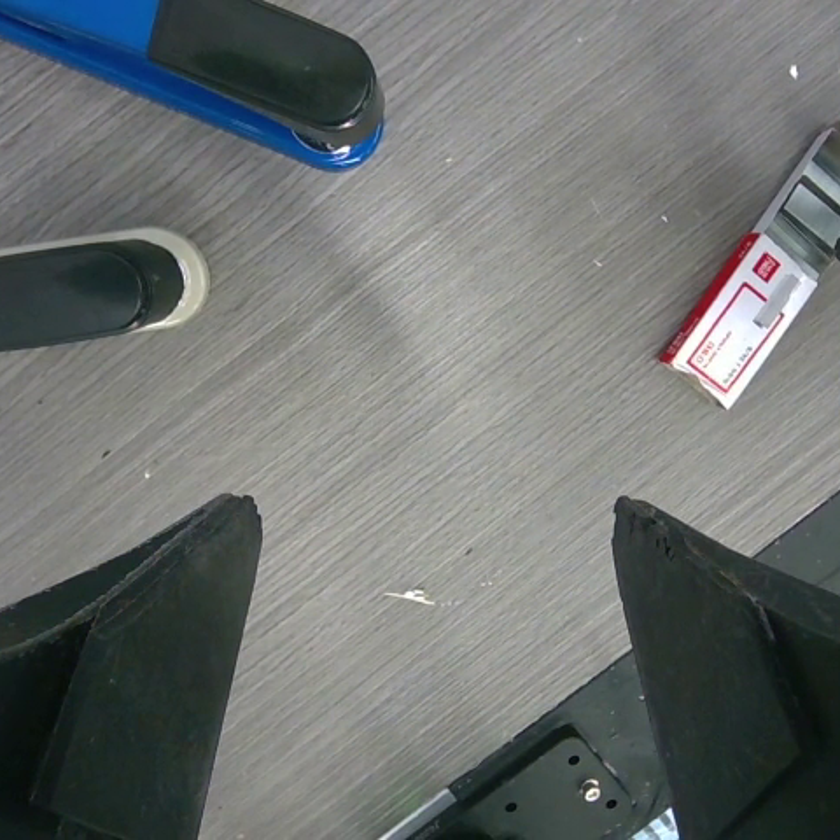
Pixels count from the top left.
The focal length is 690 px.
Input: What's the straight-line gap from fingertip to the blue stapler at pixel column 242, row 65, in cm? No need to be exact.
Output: 14 centimetres
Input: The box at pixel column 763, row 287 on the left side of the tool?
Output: No
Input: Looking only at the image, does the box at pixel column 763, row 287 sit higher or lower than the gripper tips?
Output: Higher
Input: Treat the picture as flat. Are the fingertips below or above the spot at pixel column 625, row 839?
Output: Above
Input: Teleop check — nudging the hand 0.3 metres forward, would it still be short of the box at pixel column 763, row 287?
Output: No
